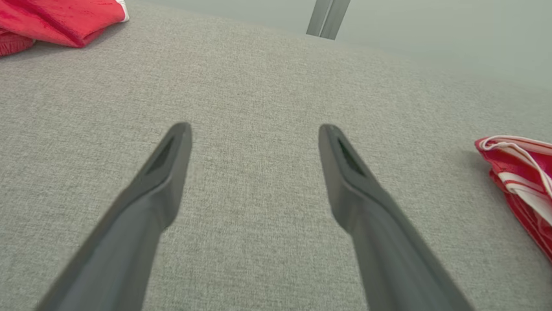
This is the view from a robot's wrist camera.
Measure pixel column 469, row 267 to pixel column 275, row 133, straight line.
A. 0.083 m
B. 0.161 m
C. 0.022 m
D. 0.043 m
B
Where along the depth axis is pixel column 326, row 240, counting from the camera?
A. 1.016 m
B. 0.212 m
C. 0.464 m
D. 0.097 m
B
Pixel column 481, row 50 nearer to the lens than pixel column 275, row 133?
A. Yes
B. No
B
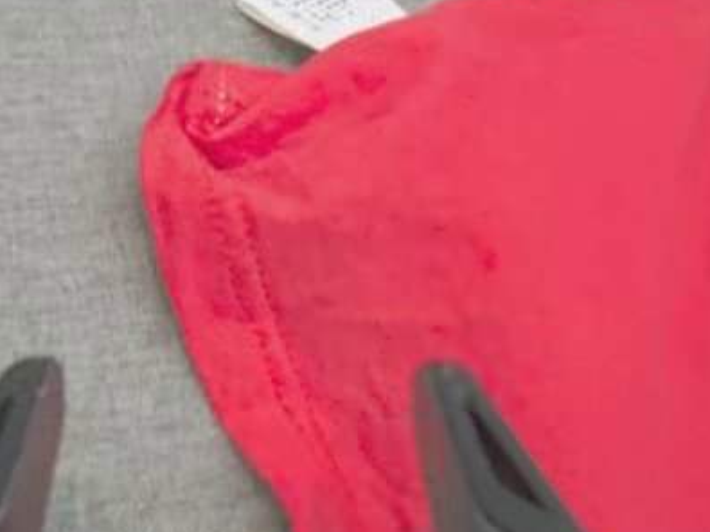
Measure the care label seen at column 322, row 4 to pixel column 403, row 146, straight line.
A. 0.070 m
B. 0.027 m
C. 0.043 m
C
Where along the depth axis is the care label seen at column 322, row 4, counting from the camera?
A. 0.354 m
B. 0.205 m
B
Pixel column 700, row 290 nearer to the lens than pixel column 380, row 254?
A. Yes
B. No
B
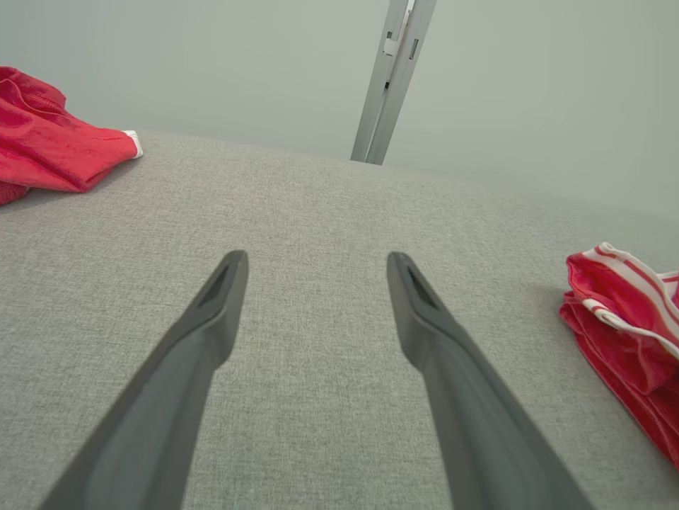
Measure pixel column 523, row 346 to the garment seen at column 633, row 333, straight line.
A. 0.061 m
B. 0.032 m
A
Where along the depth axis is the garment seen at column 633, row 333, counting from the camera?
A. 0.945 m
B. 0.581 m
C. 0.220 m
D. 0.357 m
C
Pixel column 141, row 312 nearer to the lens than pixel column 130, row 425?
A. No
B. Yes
A
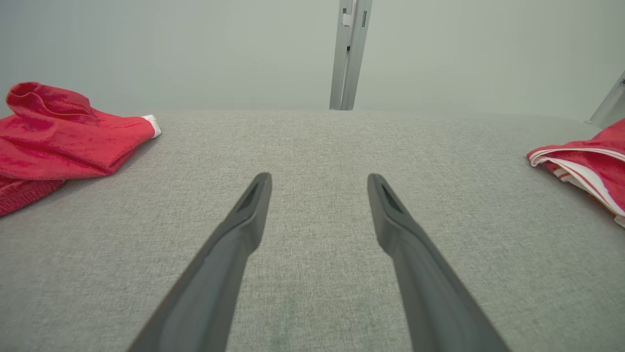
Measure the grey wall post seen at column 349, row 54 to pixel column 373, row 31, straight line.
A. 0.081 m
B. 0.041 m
A
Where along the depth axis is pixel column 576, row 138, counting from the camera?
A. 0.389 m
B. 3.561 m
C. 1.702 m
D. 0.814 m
A
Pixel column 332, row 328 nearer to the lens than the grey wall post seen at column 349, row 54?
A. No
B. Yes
B
